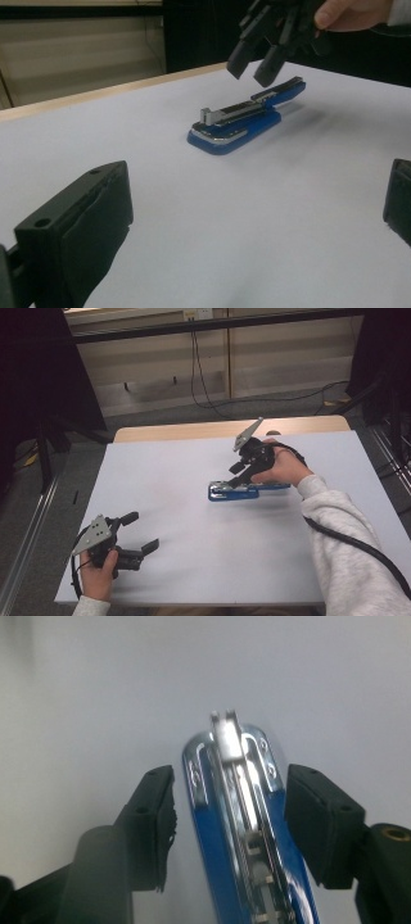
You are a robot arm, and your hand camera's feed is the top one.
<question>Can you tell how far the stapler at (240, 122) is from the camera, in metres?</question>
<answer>roughly 0.326 metres</answer>
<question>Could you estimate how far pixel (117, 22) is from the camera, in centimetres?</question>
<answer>roughly 163.7 centimetres</answer>
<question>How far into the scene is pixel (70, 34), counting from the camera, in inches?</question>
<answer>roughly 59.9 inches</answer>
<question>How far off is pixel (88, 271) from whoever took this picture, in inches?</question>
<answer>roughly 2.7 inches</answer>
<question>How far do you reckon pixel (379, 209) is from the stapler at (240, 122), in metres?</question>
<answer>roughly 0.170 metres</answer>
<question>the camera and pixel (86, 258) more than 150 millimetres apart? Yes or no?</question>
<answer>no</answer>
